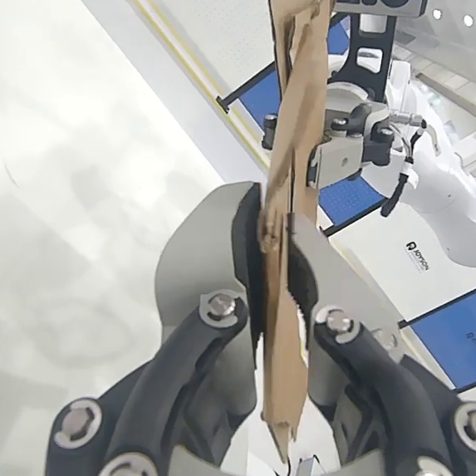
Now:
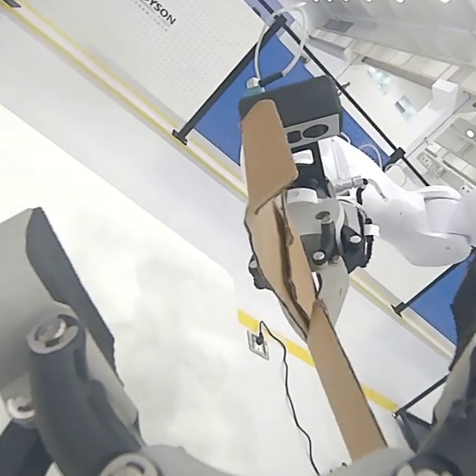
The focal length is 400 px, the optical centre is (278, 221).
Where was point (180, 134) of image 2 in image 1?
[224, 102]
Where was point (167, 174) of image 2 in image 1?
[201, 137]
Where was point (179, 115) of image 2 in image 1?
[226, 82]
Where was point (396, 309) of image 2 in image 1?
[397, 324]
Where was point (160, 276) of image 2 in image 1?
[186, 191]
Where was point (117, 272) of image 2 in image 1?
[145, 169]
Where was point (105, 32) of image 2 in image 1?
out of view
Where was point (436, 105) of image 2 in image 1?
out of view
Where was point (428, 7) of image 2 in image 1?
out of view
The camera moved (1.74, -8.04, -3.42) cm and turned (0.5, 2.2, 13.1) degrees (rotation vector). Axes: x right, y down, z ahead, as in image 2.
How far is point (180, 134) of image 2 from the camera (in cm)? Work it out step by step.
In image 1: (224, 102)
Lens distortion: small
Without the rotation = (224, 102) rotated by (-0.5, -2.2, -13.1) degrees = (183, 122)
Parallax in y = 122 - 134 = -12 px
Pixels from centre = 122 - 221 = -99 px
Depth = (focal length * move down - pixels from centre * move ahead) / parallax = (400 * (-8.04) - (-99) * (-3.42)) / (-12) = (-3216 - 338.58) / (-12) = -3554.58 / (-12) = 296.2 cm
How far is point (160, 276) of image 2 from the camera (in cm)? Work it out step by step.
In image 1: (186, 191)
Lens distortion: small
Without the rotation = (186, 191) rotated by (-0.5, -2.2, -13.1) degrees = (166, 218)
Parallax in y = 218 - 276 = -58 px
Pixels from centre = 218 - 221 = -3 px
Depth = (focal length * move down - pixels from centre * move ahead) / parallax = (400 * (-8.04) - (-3) * (-3.42)) / (-58) = (-3216 - 10.26) / (-58) = -3226.26 / (-58) = 55.6 cm
